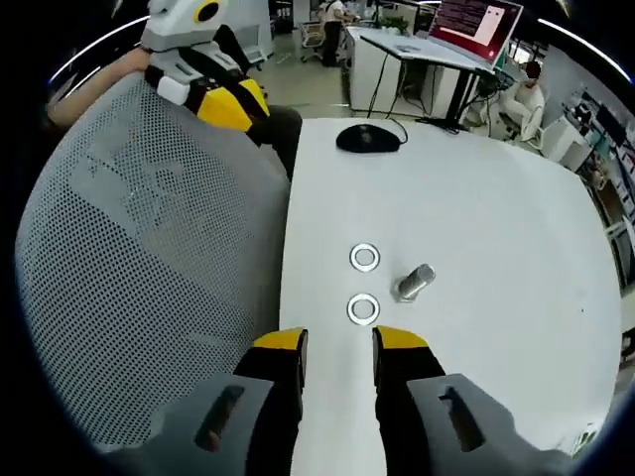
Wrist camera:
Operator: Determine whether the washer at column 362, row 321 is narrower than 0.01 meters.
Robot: No.
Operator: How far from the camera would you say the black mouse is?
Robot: 0.325 meters.
